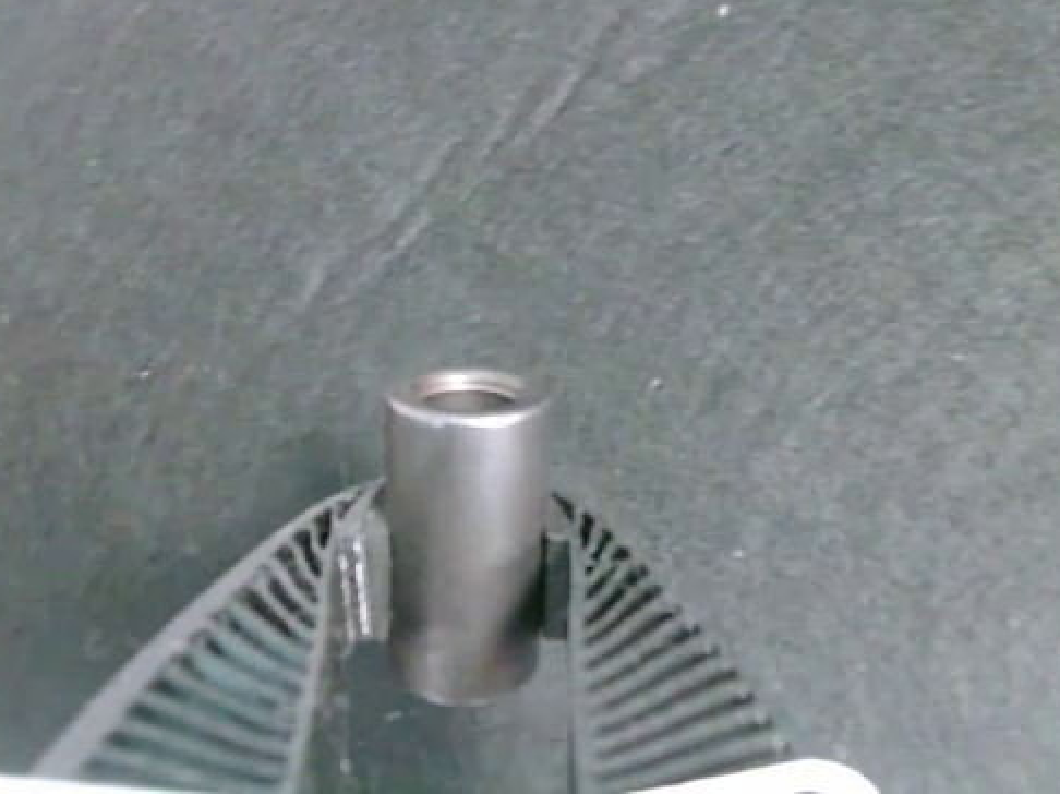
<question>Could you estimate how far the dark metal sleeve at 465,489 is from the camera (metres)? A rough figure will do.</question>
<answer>0.12 metres from the camera.</answer>
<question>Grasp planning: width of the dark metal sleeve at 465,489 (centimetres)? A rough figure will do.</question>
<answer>About 2 centimetres, judging by the image.</answer>
